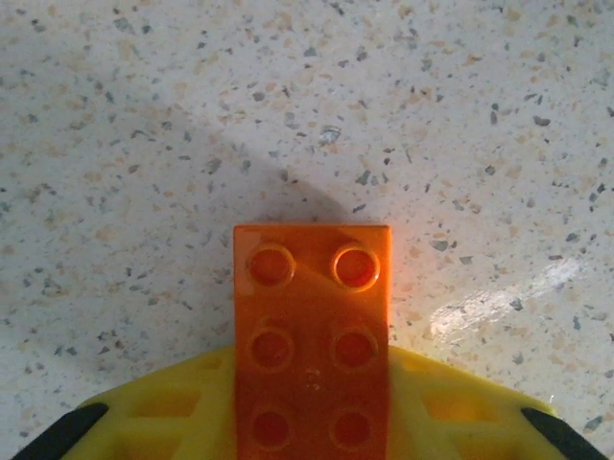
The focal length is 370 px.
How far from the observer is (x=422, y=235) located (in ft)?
0.31

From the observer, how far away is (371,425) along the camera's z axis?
6.5cm

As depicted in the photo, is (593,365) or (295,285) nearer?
(295,285)

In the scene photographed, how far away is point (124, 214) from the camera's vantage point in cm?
9.6

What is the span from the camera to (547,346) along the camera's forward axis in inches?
3.75

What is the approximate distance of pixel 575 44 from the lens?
8.9 cm

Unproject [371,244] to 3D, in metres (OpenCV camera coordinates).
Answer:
(0.013, 0.003, 0.074)

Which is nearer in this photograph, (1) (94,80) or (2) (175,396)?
(2) (175,396)

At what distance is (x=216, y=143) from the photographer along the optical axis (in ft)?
0.31

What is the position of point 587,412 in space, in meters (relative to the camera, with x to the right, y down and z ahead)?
(0.073, 0.048, 0.096)

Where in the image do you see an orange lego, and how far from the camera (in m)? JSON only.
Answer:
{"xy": [311, 335], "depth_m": 0.075}

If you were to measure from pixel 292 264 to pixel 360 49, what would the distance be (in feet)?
0.18

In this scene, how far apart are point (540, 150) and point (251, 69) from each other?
7.4 cm

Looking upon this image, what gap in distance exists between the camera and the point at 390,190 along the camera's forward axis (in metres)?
0.09

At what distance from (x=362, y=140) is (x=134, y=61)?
6.0 centimetres

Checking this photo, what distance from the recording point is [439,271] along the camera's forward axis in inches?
3.72

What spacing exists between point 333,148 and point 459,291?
4.8cm
